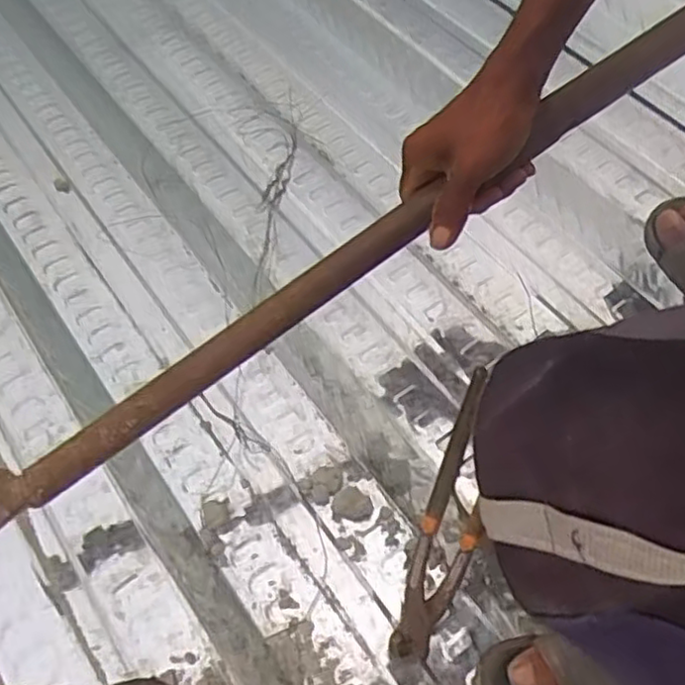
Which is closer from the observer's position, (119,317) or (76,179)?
(119,317)

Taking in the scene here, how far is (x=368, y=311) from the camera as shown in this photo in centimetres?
63.1

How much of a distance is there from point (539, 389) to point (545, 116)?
1.304 feet

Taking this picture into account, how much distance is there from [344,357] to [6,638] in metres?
0.328

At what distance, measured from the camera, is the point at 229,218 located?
2.320 ft

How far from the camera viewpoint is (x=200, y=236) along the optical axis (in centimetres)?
73.0

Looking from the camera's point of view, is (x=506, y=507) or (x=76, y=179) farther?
(x=76, y=179)

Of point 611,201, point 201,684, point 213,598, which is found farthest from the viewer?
point 611,201

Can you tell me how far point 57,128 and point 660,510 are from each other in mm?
935

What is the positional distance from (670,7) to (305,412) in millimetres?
806

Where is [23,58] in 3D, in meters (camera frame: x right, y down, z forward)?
(-0.458, -0.409, 1.011)

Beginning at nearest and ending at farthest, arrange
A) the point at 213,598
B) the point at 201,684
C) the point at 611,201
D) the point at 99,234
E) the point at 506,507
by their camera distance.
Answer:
1. the point at 506,507
2. the point at 201,684
3. the point at 213,598
4. the point at 611,201
5. the point at 99,234

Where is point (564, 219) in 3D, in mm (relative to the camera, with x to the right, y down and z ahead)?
(239, -132, 721)

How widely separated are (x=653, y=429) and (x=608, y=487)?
0.014m

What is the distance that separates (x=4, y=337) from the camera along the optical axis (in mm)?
645

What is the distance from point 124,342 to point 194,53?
16.75 inches

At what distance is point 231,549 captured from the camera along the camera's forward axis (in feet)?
1.886

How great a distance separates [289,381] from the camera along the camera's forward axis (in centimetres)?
66.4

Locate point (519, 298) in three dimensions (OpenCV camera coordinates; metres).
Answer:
(0.181, -0.045, 0.693)

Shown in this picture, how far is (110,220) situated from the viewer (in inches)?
31.00

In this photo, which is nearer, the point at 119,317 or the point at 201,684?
the point at 201,684

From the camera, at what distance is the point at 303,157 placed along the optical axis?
2.441 ft

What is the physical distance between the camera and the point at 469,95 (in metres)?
0.467
